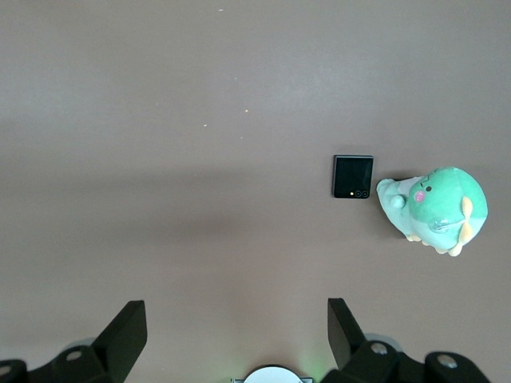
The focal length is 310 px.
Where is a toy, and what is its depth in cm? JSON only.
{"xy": [439, 209], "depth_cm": 43.8}
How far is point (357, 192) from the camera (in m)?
0.600
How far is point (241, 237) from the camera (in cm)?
63.3
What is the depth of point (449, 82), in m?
0.557
